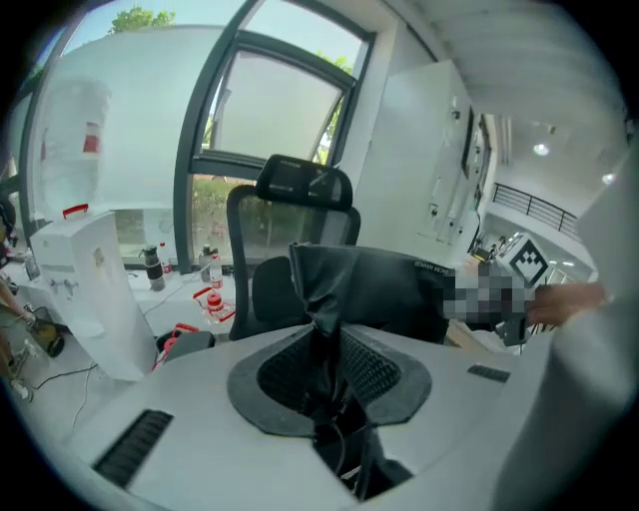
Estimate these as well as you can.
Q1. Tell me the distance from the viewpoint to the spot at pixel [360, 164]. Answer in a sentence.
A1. The distance from the camera to the spot at pixel [360, 164] is 786 mm.

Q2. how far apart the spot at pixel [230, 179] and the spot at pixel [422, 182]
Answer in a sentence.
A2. The spot at pixel [422, 182] lies at a distance from the spot at pixel [230, 179] of about 1015 mm.

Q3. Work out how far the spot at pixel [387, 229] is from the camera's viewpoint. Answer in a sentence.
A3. The image puts the spot at pixel [387, 229] at a depth of 656 mm.

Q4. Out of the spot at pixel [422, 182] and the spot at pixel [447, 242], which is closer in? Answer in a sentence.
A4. Of the spot at pixel [422, 182] and the spot at pixel [447, 242], the camera is closer to the spot at pixel [422, 182].

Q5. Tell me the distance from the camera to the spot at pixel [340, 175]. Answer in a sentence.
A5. From the viewpoint of this photo, the spot at pixel [340, 175] is 533 mm away.

